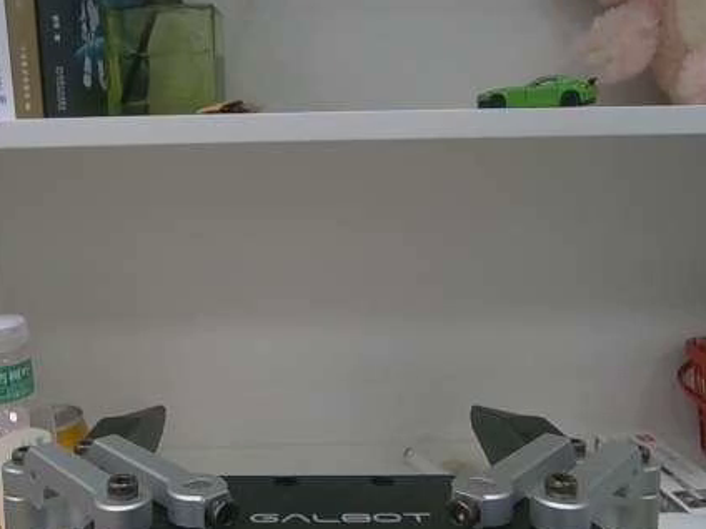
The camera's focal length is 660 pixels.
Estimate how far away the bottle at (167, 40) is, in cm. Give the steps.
Real size: about 8.9 cm
Endpoints: (109, 42), (220, 39)
Size in the image = sqrt((220 - 109)^2 + (42 - 39)^2) = 111 px
Depth = focal length * real size / size in the image = 660 * 8.9 / 111 = 52.9 cm
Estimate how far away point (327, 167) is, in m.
0.659
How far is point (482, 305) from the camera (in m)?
0.687
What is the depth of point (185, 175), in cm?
66.0
